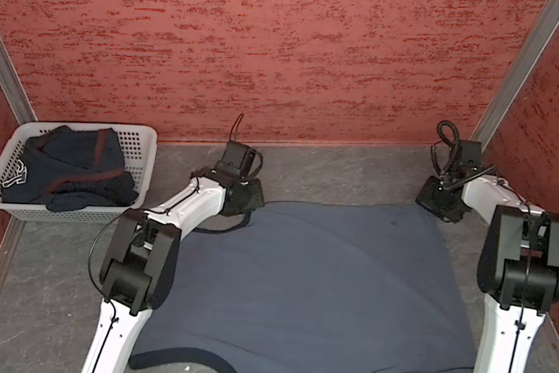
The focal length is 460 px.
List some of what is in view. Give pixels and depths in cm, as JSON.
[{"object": "dark navy maroon-trimmed tank top", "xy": [62, 167], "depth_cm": 107.0}]
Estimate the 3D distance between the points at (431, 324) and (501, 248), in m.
0.370
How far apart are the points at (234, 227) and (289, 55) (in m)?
0.415
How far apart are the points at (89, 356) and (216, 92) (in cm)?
69.2
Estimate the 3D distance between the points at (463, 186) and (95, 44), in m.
0.825
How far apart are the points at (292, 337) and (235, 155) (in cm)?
37.9
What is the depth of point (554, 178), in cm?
98.7
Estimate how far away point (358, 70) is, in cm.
108.6
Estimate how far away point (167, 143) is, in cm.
128.3
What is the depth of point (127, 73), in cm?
109.1
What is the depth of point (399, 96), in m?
1.148
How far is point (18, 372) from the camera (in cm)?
85.7
